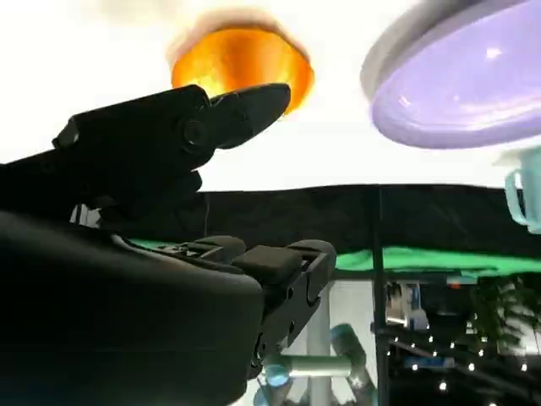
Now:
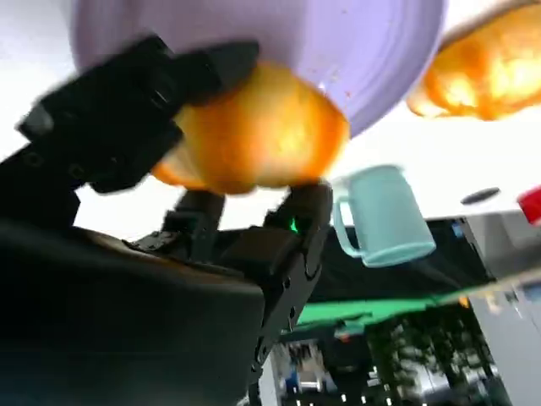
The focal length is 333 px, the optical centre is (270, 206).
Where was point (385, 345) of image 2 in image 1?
[490, 299]
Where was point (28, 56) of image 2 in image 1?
[326, 79]
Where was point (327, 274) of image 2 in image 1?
[458, 226]
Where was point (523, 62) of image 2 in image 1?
out of view
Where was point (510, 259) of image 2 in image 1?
out of view
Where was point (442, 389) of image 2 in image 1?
out of view
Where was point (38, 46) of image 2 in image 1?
[336, 73]
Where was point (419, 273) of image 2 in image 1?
out of view
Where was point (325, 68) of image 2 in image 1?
out of view
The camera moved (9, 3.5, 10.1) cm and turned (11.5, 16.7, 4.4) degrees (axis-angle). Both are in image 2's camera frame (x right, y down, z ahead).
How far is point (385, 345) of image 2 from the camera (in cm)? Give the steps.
In image 1: (490, 299)
Lens distortion: small
Corrected for the turn = (490, 299) rotated by (-11.5, -16.7, -4.4) degrees = (388, 345)
Parallax in x = 388 - 385 = 3 px, too small to triangulate
Depth ~ 378.9 cm
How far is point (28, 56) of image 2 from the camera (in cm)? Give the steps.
In image 1: (326, 79)
Lens distortion: small
Corrected for the turn = (326, 79) rotated by (-11.5, -16.7, -4.4) degrees = (221, 152)
Parallax in x = 221 - 28 = 193 px
Pixels from centre = 221 - 270 = -49 px
Depth = (focal length * move right - pixels from centre * move ahead) / parallax = (333 * 9 - (-49) * 10.1) / 193 = (2997 - (-494.9)) / 193 = 3491.9 / 193 = 18.1 cm
